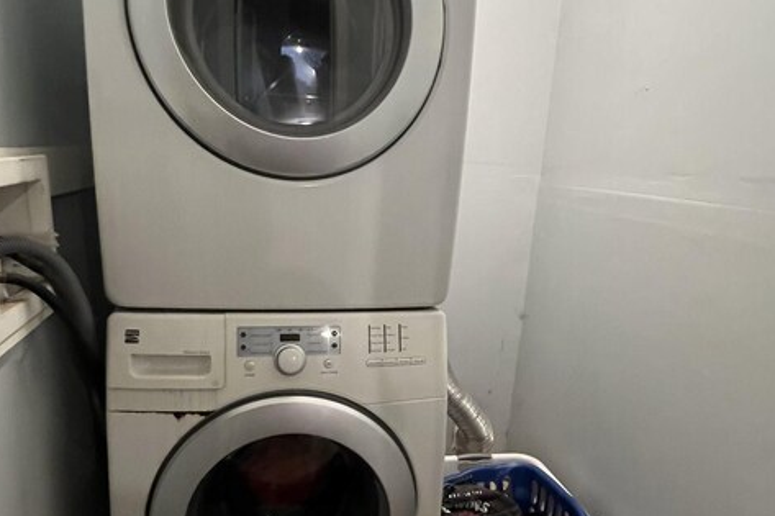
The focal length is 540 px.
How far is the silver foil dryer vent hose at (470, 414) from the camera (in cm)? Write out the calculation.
Endpoints: (450, 371), (470, 456)
Physical size ≈ 22.0 cm
Apparent size = sqrt((470 - 450)^2 + (456 - 371)^2) = 87 px
Depth = focal length * physical size / apparent size = 540 * 22.0 / 87 = 136.6 cm
